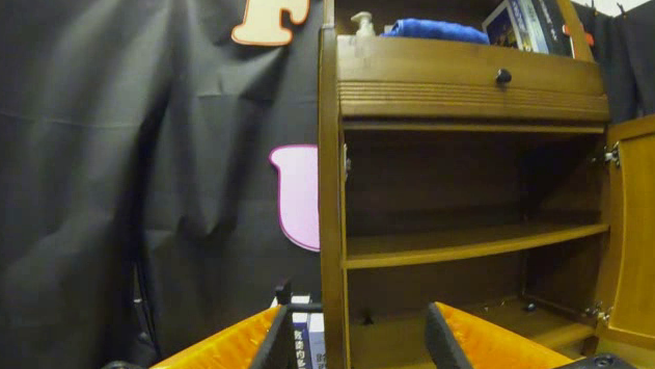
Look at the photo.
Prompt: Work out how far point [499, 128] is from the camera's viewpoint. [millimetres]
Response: around 458mm

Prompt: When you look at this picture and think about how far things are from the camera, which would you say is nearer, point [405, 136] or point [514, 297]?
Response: point [405, 136]

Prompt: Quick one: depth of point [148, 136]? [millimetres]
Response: around 644mm

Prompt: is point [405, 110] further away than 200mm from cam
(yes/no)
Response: yes

